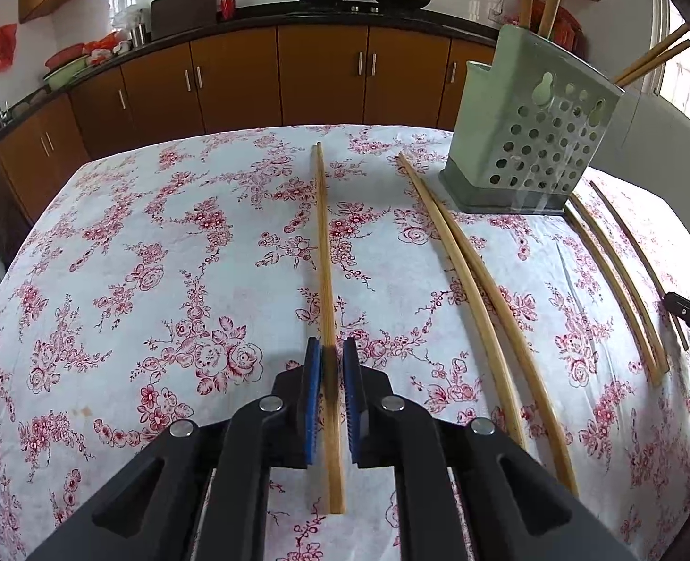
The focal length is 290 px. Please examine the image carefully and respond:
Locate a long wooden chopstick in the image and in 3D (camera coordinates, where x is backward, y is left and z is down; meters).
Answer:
(323, 251), at (-0.165, 0.012, -0.017)

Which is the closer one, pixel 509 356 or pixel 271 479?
pixel 271 479

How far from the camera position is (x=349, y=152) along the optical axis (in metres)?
0.239

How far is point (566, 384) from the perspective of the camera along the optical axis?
0.119m

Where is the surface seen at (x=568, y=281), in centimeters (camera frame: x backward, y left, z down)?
(-16.4, -16.2, 0.2)

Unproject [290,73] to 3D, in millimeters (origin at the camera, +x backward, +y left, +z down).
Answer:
(-986, 219, -868)

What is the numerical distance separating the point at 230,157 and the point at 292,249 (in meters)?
0.132

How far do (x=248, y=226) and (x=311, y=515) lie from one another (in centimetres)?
16.3

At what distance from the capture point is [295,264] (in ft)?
0.525

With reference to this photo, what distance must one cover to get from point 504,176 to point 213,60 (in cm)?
126.4

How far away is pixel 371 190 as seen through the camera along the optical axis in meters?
0.207

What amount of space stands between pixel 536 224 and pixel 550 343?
0.115 m

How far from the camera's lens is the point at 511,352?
5.18 inches

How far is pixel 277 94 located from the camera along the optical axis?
1.054 meters

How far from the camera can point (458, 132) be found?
0.614ft

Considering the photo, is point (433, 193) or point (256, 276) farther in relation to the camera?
point (433, 193)

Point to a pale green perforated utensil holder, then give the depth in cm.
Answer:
[526,128], 14.4 cm

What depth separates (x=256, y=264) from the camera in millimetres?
158
